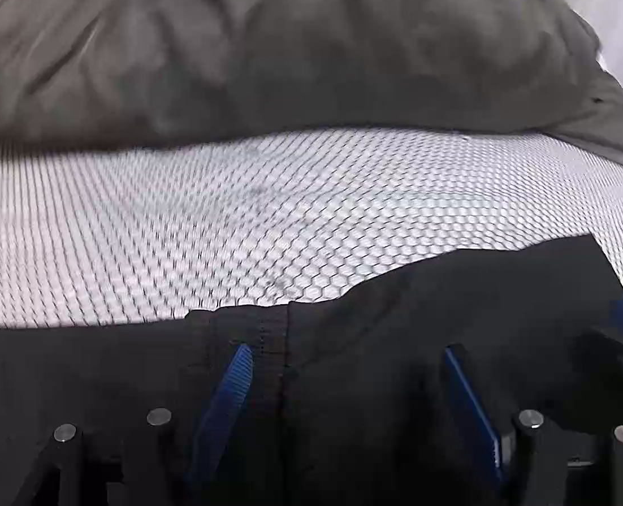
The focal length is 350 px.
**what depth is the spot at pixel (265, 251) at
Tell me briefly.**
It's roughly 24.2 cm from the lens.

**Range to the spot at pixel (87, 184)? Tell me briefly.**
Close to 27.1 cm.

**Checking: how far is the spot at pixel (236, 128) from my camera right now? Tell me briefly.**
The depth is 30.3 cm.

**Compute the depth of the spot at pixel (525, 57) in camera coordinates. Tell me briefly.**
The spot at pixel (525, 57) sits about 27.6 cm away.

**distance camera the spot at pixel (71, 307)
Tell me briefly.**
The spot at pixel (71, 307) sits about 19.2 cm away.

**What depth would a depth sensor at the camera report for the spot at pixel (127, 82)? Tell me briefly.**
Approximately 25.7 cm.

**What distance separates the spot at pixel (75, 232) from the camera? Tell me briefly.**
About 23.3 cm from the camera.

**Estimate the real-world distance between the spot at pixel (525, 57) and the spot at pixel (236, 128). Tell me briefly.**
Estimated: 30.4 cm.

